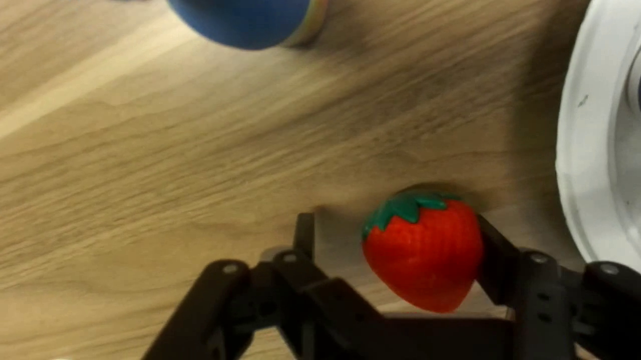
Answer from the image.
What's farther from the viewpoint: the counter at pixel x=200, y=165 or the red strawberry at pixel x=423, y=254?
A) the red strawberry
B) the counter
B

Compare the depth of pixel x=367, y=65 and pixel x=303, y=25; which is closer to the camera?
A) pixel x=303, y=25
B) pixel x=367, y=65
A

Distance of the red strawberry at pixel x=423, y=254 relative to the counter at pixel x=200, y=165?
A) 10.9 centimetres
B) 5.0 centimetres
A

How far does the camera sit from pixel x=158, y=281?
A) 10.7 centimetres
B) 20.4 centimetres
B

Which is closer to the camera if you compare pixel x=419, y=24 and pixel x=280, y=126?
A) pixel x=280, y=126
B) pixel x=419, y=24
B

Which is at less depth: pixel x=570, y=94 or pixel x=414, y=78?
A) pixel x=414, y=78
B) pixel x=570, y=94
B

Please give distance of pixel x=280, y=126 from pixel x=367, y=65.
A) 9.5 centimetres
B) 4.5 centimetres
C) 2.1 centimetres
B

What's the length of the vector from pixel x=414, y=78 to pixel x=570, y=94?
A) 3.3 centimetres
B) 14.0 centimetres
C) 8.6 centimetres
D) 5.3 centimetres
D

